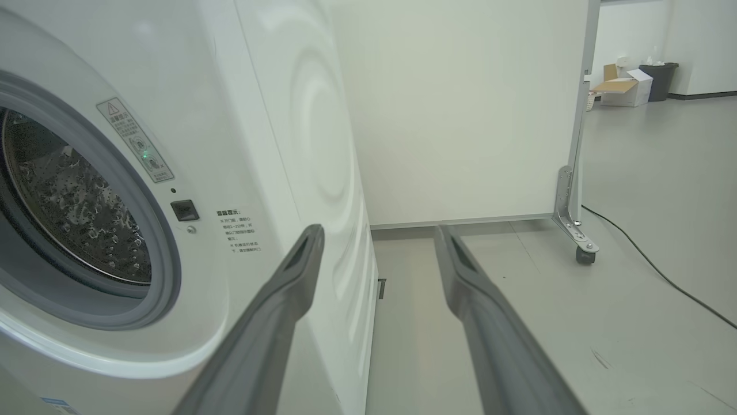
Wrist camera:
From the lens, the spot at pixel x=524, y=223 is about 1008 millimeters away.
The spot at pixel x=579, y=43 and the spot at pixel x=144, y=400 are 1188 millimeters apart.
In the comparison between the spot at pixel x=579, y=43 and the spot at pixel x=144, y=400, the closer to the camera is the spot at pixel x=144, y=400.
The distance between the lens and the spot at pixel x=405, y=161 is 871 millimeters.
Between the spot at pixel x=395, y=23 and the spot at pixel x=163, y=285, the more distant from the lens is the spot at pixel x=395, y=23.
As the crow flies, the spot at pixel x=395, y=23 to the spot at pixel x=527, y=51 is 345 millimeters.
